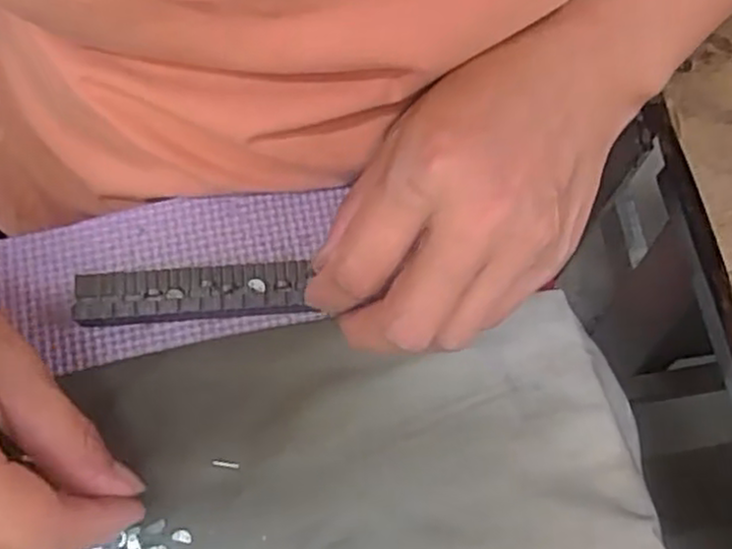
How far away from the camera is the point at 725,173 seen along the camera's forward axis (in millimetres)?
273

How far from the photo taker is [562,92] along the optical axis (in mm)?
231

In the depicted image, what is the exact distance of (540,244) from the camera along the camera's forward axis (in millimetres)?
222

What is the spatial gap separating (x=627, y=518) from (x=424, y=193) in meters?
0.14

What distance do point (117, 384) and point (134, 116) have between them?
3.90 inches

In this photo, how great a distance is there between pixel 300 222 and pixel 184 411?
0.287 ft

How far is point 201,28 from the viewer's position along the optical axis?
22.7 centimetres

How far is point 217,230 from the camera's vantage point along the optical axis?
0.956 ft

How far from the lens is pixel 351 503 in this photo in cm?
24.7

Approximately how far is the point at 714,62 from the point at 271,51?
0.18 meters

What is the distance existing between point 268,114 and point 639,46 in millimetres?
129

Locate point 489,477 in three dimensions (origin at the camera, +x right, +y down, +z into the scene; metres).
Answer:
(0.045, 0.074, 0.252)

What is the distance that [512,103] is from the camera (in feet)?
0.72

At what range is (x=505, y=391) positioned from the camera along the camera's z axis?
267mm

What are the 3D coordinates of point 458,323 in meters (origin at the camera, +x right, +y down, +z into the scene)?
(0.029, 0.016, 0.220)

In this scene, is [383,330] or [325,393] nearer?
[383,330]

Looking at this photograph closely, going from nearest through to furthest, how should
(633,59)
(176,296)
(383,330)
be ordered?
1. (383,330)
2. (633,59)
3. (176,296)

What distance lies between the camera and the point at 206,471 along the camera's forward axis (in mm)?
250

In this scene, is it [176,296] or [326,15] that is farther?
[176,296]

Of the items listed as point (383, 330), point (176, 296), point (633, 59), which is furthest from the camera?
point (176, 296)

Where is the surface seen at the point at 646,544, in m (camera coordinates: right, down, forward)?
(0.102, 0.098, 0.248)

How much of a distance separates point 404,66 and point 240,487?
0.502 ft
